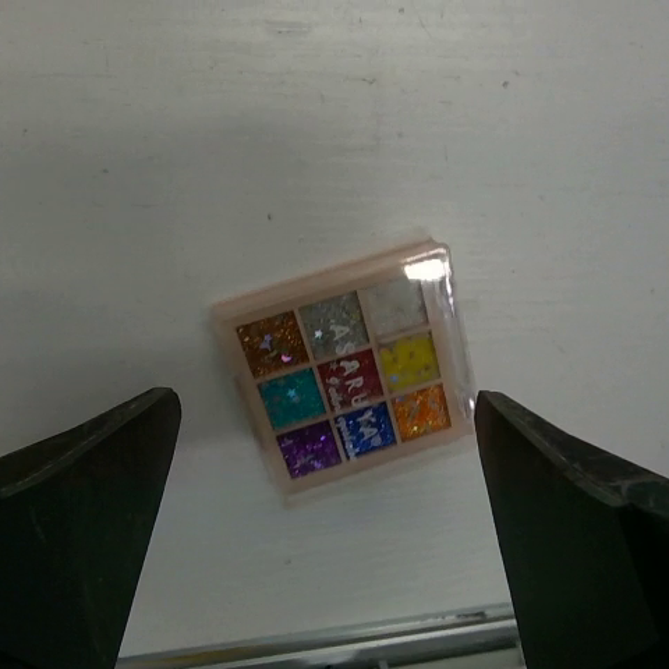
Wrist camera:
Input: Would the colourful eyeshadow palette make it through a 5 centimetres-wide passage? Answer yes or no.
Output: no
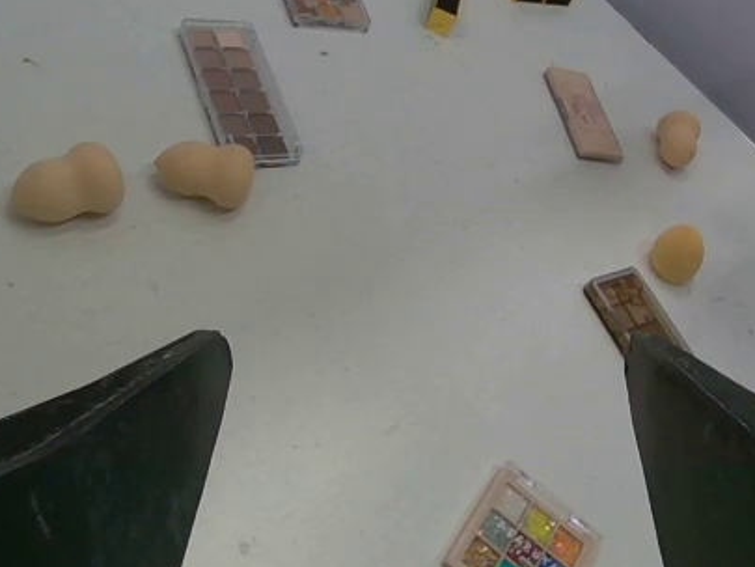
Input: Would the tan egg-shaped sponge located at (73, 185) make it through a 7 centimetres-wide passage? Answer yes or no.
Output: yes
